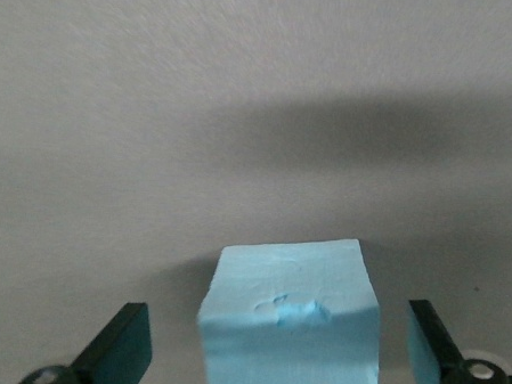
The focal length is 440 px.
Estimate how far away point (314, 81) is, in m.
0.178
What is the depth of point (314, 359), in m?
0.144
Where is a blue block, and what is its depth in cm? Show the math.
Location: (287, 317)
Opposite edges: (202, 339), (378, 335)
Size in the image = √((378 - 202)² + (339 - 335)²) = 176 px
Physical size ≈ 5.7 cm
Distance from the camera = focal length × physical size / size in the image = 440 × 5.7 / 176 = 14.2 cm
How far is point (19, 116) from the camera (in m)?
0.179
